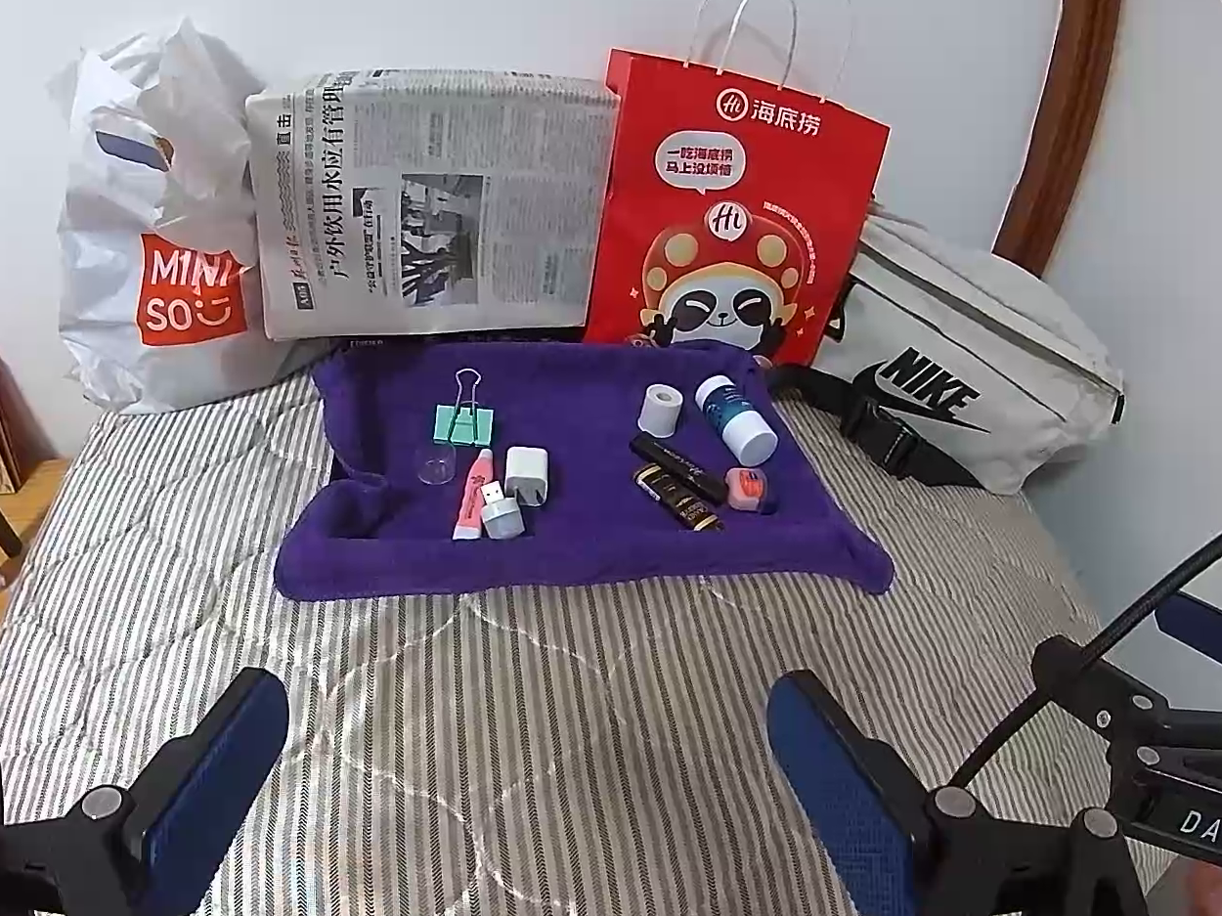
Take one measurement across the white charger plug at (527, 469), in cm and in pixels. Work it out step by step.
True size ~ 3.9 cm
Edge pixels: (524, 506), (529, 446)
Apparent size = sqrt((529 - 524)**2 + (506 - 446)**2) = 60 px
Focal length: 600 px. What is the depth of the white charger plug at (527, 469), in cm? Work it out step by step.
Distance = focal length * true size / apparent size = 600 * 3.9 / 60 = 39.0 cm
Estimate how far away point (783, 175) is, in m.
0.393
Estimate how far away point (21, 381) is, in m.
0.542
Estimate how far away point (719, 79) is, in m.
0.339
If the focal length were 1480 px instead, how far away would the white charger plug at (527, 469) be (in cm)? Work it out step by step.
Distance = focal length * true size / apparent size = 1480 * 3.9 / 60 = 96.2 cm
